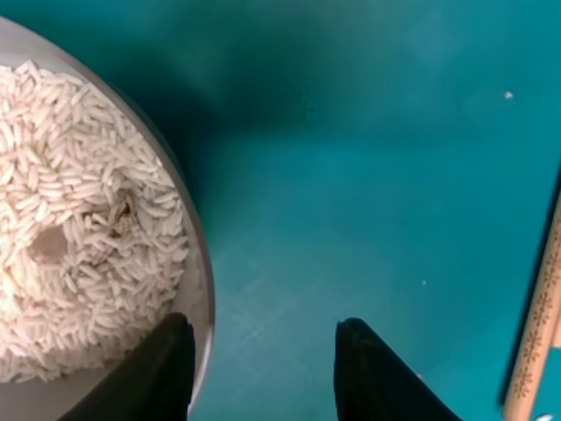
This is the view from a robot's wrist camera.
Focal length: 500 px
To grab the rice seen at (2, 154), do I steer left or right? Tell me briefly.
Confirmed: left.
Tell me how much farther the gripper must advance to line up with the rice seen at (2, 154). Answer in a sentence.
The rice seen at (2, 154) is 5 centimeters ahead.
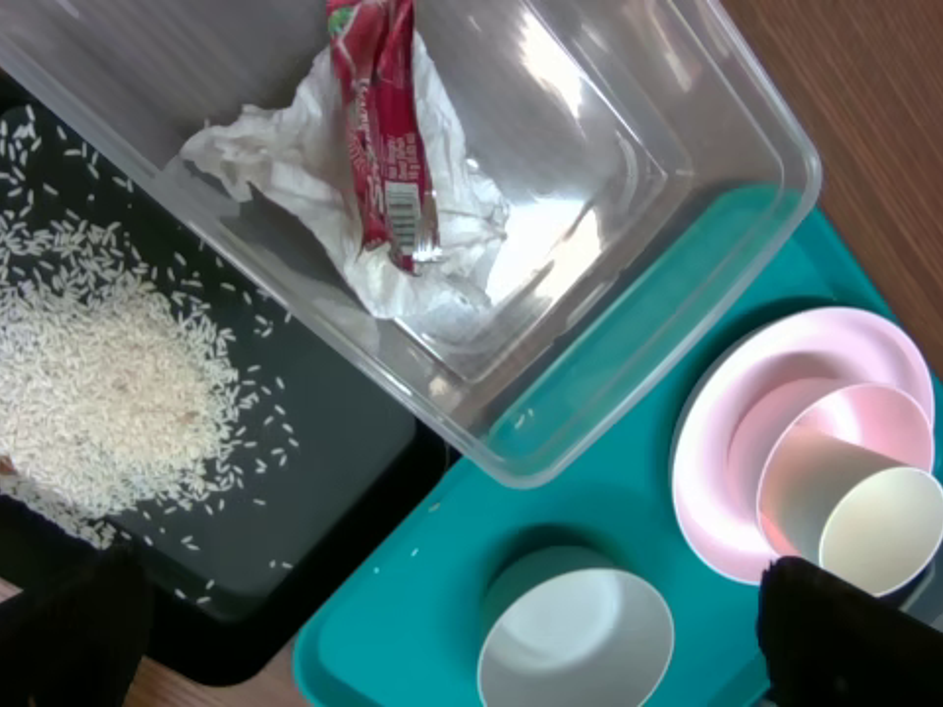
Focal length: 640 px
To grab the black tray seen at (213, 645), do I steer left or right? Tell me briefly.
Confirmed: left.
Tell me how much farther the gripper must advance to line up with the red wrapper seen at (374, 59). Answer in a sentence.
The red wrapper seen at (374, 59) is 22 centimeters ahead.
